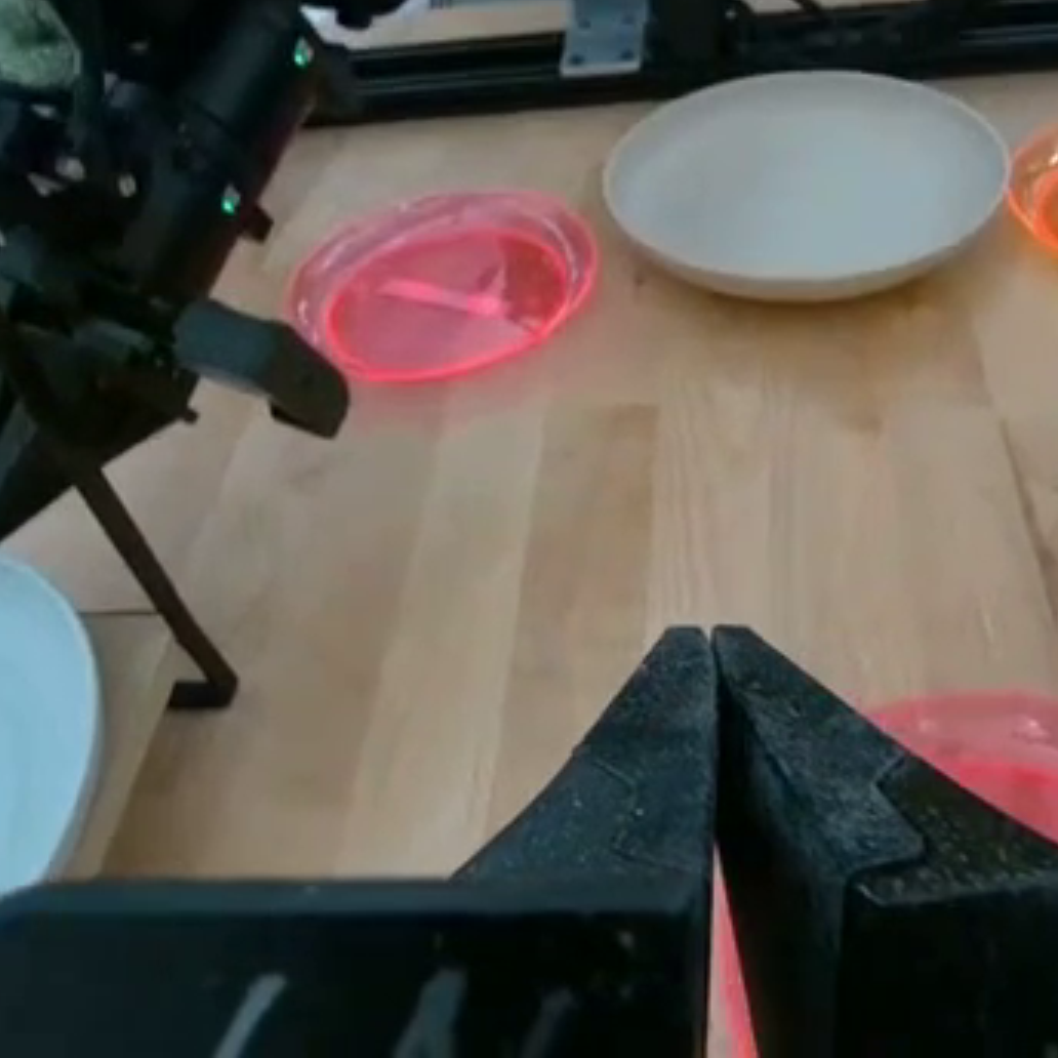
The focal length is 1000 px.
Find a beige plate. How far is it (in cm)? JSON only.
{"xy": [804, 182], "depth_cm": 52.2}
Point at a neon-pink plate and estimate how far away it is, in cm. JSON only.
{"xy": [441, 287], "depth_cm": 49.8}
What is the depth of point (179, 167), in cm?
30.8
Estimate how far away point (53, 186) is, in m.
0.286
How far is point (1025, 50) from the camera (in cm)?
58.4
